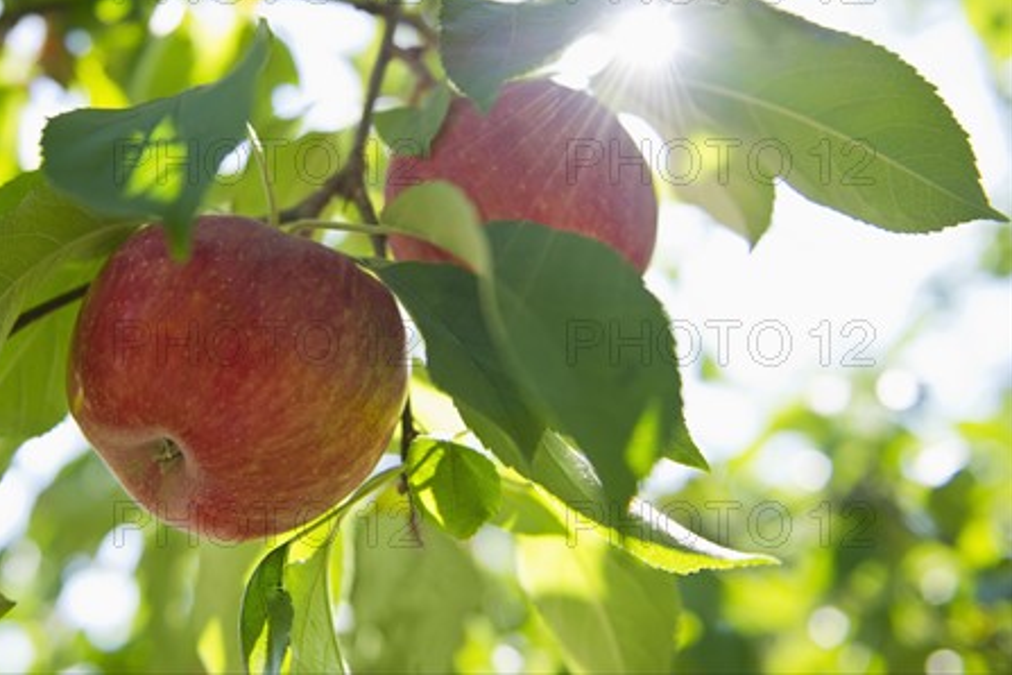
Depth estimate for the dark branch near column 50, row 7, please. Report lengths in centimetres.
82.2

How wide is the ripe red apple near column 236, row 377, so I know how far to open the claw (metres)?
0.073

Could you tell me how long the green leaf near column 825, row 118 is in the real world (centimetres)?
8.3

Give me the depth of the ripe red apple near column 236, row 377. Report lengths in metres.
0.483

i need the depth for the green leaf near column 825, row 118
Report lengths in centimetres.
49.5

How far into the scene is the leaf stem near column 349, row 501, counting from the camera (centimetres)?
52.6

